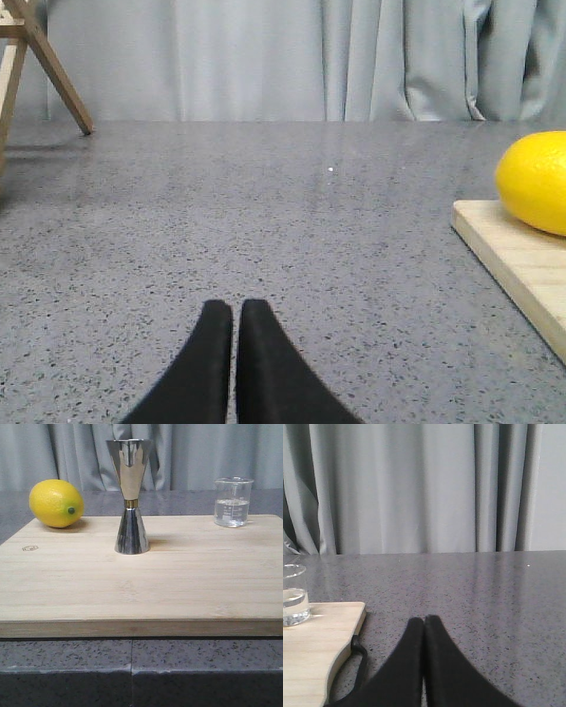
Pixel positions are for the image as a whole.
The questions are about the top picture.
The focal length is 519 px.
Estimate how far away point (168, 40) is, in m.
0.68
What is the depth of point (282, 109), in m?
0.70
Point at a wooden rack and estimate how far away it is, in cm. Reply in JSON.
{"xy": [1, 102], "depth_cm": 42.3}
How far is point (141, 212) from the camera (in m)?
0.42
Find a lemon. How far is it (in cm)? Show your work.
Location: (542, 180)
Edges: (534, 133), (534, 228)
Size in the image = 228 - 133 = 95 px
Physical size ≈ 6.0 cm
Depth = focal length * physical size / size in the image = 519 * 6.0 / 95 = 32.8 cm
